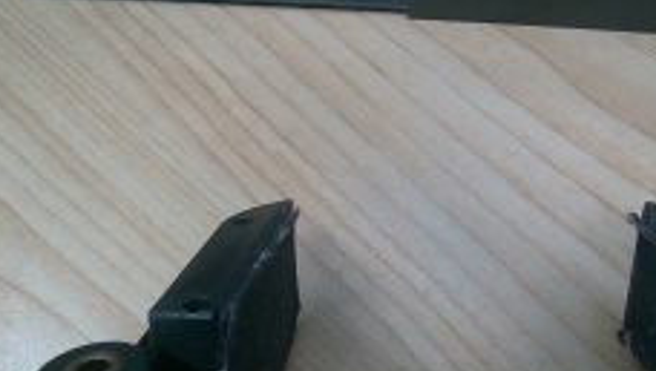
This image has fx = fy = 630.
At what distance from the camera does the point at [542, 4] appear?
It's roughly 135 millimeters from the lens.
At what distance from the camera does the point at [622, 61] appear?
It's roughly 133 millimeters from the lens.
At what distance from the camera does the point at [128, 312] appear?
It's roughly 113 millimeters from the lens.
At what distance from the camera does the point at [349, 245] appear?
It's roughly 115 millimeters from the lens.
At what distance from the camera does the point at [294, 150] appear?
It's roughly 128 millimeters from the lens.
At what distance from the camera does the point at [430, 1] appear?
It's roughly 139 millimeters from the lens.
